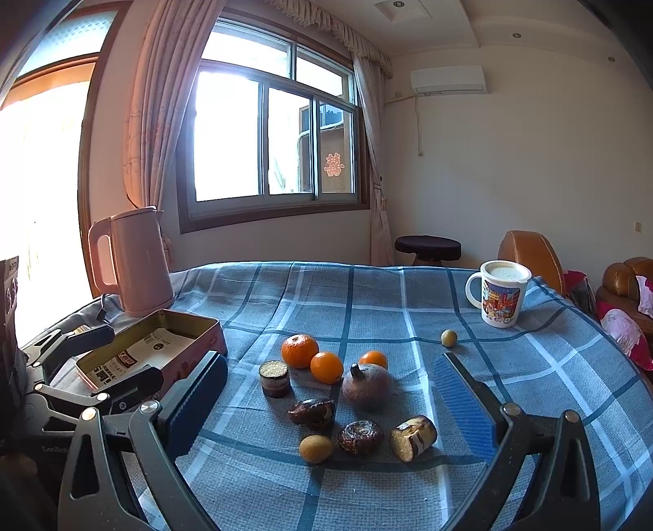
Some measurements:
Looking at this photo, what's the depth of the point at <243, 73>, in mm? Around 1139 mm
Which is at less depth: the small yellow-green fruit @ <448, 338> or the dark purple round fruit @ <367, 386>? The dark purple round fruit
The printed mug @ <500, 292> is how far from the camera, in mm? Around 341 mm
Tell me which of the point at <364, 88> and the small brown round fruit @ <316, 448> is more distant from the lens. The point at <364, 88>
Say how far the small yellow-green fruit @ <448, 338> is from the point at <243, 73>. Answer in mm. Around 1806 mm
